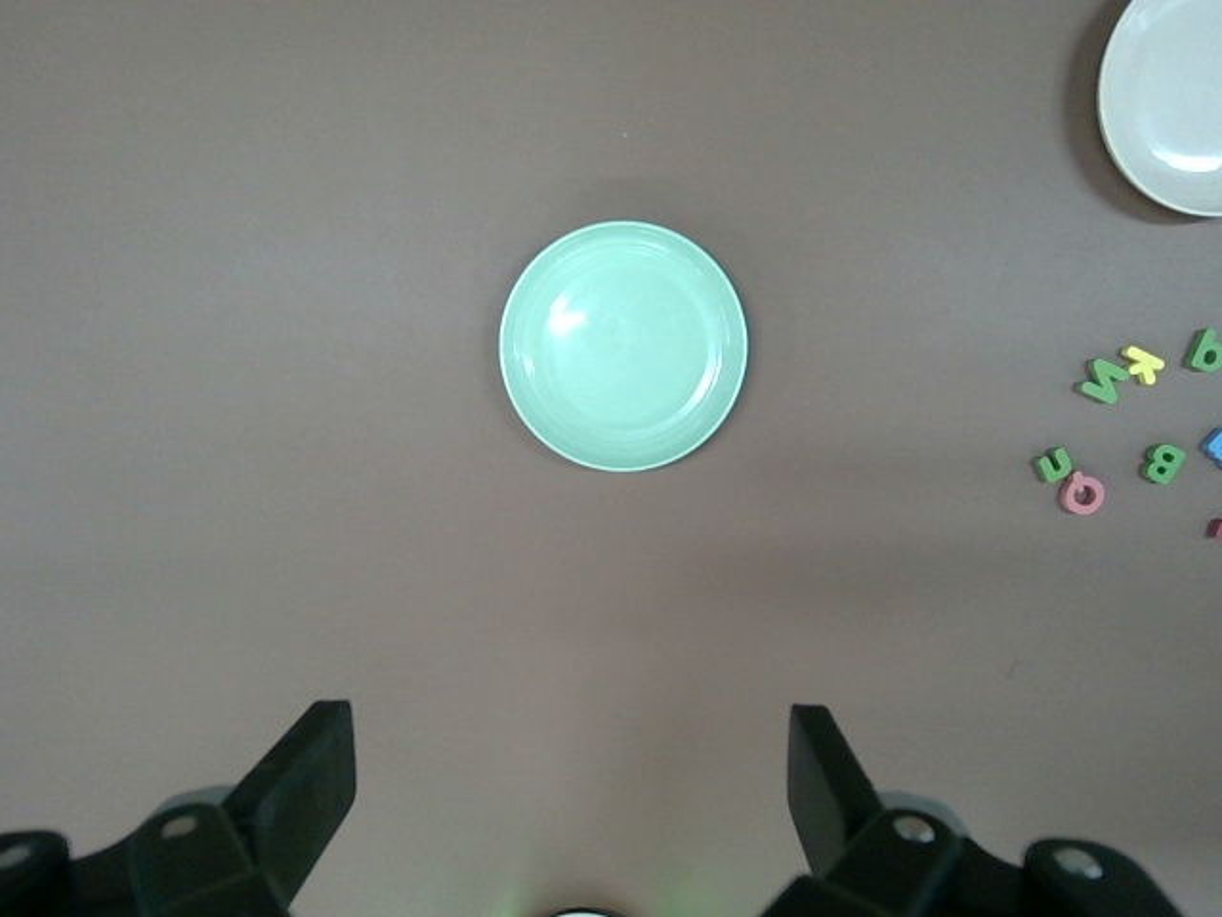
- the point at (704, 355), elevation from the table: 0 in
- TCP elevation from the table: 19 in
